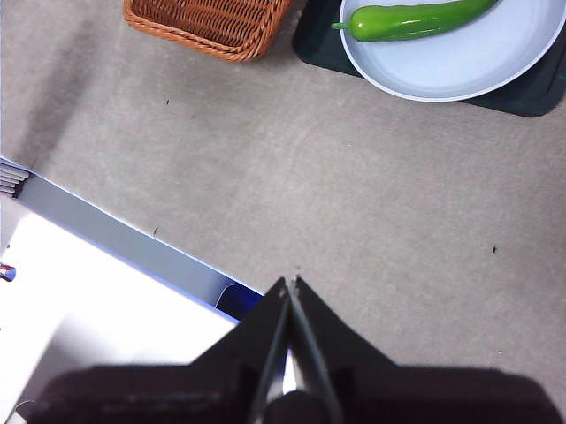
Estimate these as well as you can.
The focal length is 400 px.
Which one is farther, camera-wise: point (149, 161) or point (485, 346)? point (149, 161)
Give me the depth of point (159, 177). (Unit: centimetres) 46.8 centimetres
Who's closer to the camera, point (321, 402) or point (366, 337)? point (321, 402)
Estimate the distance between the camera and point (455, 341). (Unit: centimetres) 34.0 centimetres
Tell me the distance between the camera and point (476, 80). (Unit: centimetres) 36.8 centimetres
